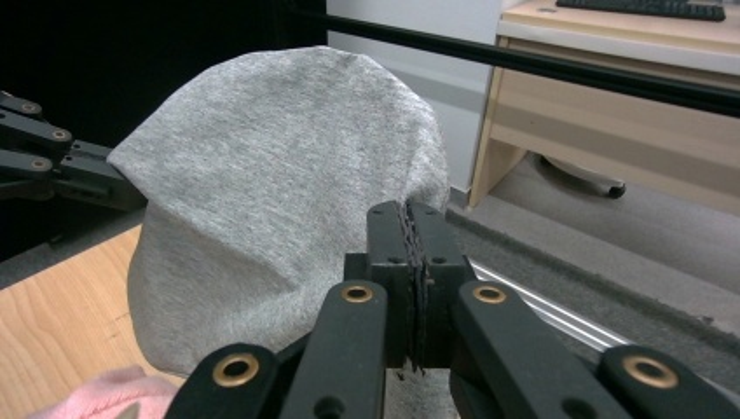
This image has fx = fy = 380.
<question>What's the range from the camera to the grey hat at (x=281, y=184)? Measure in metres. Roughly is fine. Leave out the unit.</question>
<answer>0.17</answer>
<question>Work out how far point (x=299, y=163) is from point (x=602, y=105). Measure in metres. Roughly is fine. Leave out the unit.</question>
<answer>1.20</answer>
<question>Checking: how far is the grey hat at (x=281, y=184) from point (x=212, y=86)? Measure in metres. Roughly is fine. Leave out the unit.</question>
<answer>0.06</answer>
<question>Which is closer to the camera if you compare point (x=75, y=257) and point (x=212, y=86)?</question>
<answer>point (x=212, y=86)</answer>
